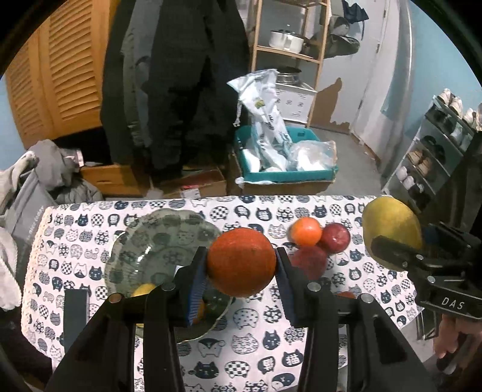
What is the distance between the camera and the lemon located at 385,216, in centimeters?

12.5

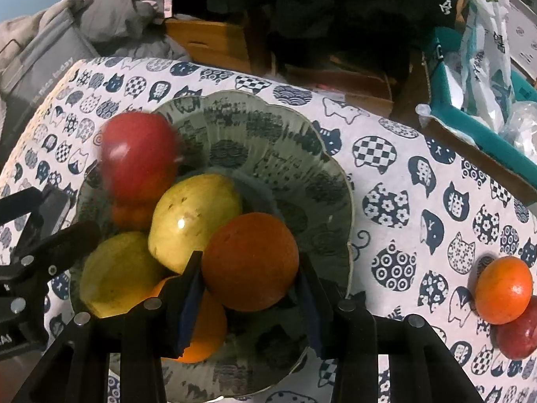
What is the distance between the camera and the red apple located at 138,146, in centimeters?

14.8

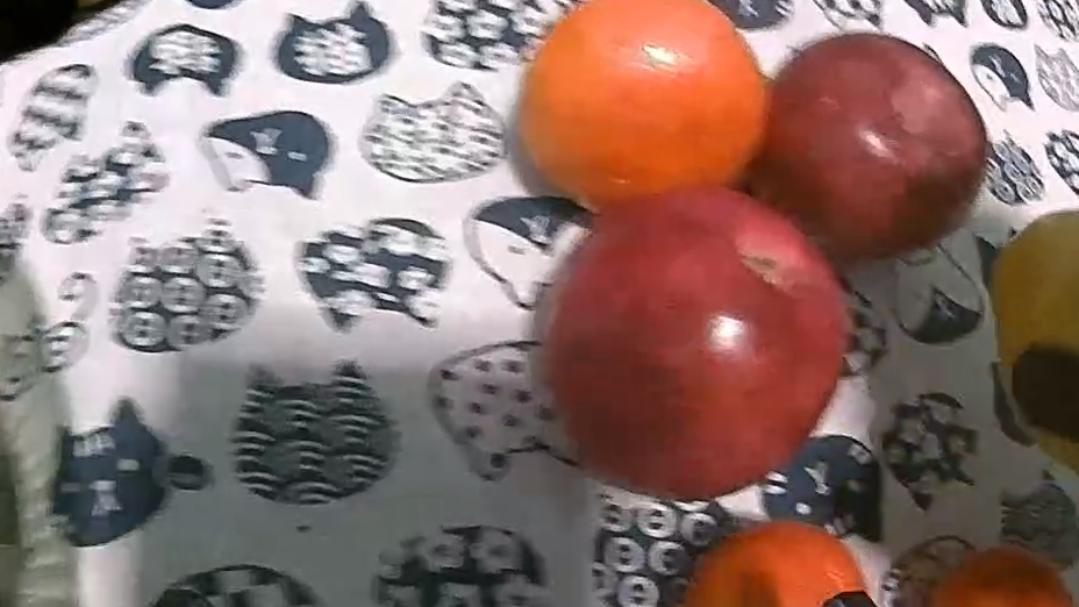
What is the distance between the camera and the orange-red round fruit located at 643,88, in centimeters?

15.7

